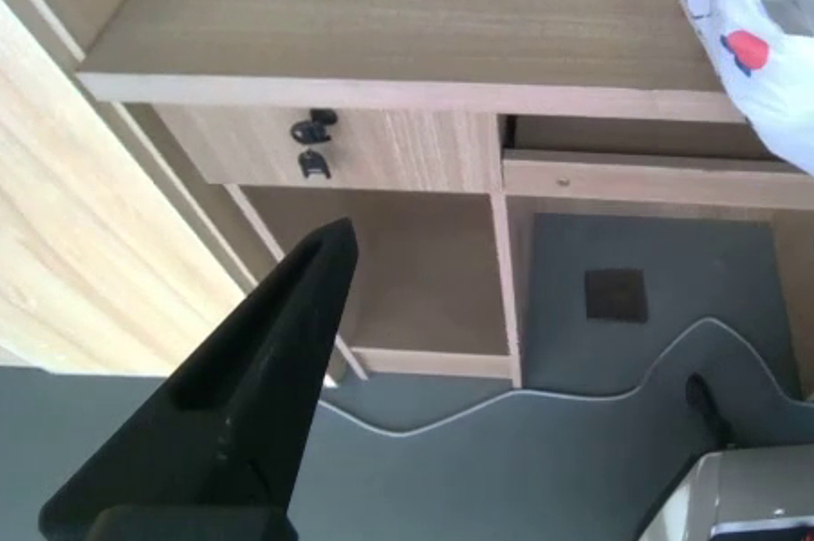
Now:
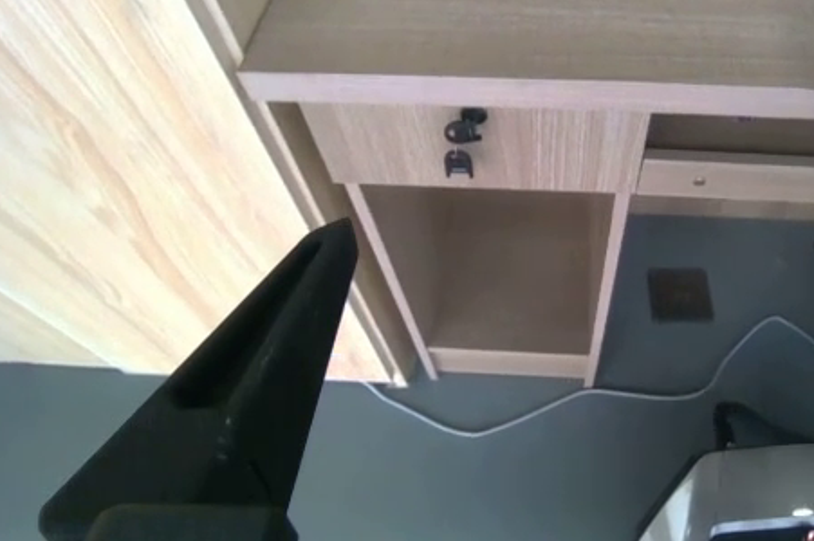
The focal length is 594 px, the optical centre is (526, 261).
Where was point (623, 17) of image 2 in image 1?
[469, 18]
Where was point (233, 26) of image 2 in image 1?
[70, 26]
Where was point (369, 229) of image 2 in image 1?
[260, 229]
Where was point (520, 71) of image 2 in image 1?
[354, 72]
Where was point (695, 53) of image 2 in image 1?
[533, 53]
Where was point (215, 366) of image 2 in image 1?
on the gripper
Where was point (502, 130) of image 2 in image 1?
[356, 131]
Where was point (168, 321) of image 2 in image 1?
[79, 321]
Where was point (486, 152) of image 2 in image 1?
[346, 153]
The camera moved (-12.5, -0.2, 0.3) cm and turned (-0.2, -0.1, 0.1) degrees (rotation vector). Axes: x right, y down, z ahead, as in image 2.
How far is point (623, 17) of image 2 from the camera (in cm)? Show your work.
Match in image 1: (469, 18)
Lens distortion: small
Corrected for the turn = (469, 18) rotated by (0.2, 0.1, -0.1) degrees = (470, 16)
Disparity in x = 470 − 623 = -153 px
Pixels from centre = 470 − 526 = -56 px
Depth = (focal length × move right − pixels from centre × move ahead) / disparity = (594 × (-12.5) − (-56) × 0.3) / (-153) = (-7425 − (-16.8)) / (-153) = -7408.2 / (-153) = 48.4 cm
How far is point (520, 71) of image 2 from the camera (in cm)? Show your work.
Match in image 1: (354, 72)
Lens distortion: small
Corrected for the turn = (354, 72) rotated by (0.2, 0.1, -0.1) degrees = (355, 70)
Disparity in x = 355 − 520 = -165 px
Pixels from centre = 355 − 526 = -171 px
Depth = (focal length × move right − pixels from centre × move ahead) / disparity = (594 × (-12.5) − (-171) × 0.3) / (-165) = (-7425 − (-51.3)) / (-165) = -7373.7 / (-165) = 44.7 cm
